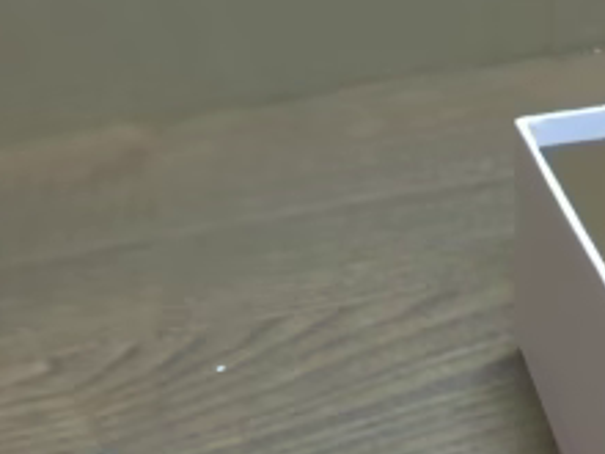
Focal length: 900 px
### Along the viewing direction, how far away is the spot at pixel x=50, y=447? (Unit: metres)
0.357

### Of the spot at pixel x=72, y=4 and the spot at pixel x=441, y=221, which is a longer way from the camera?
spot at pixel x=72, y=4

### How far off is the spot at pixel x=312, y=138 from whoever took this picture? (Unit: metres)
0.556

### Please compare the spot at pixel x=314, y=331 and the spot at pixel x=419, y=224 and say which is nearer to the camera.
spot at pixel x=314, y=331

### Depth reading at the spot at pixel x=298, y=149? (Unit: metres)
0.548

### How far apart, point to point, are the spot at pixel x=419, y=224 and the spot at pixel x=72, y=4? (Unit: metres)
0.273

